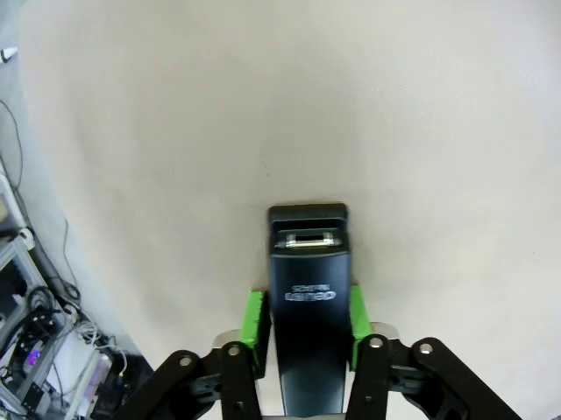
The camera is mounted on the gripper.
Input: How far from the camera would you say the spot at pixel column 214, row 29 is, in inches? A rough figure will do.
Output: 4
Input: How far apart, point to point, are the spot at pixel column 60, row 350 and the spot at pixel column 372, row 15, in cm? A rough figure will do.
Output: 174
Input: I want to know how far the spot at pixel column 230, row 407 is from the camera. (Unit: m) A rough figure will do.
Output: 0.08
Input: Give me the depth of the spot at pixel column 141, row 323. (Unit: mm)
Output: 172
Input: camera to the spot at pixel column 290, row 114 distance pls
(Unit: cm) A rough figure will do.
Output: 11
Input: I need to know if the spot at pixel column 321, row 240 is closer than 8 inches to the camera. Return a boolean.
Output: True
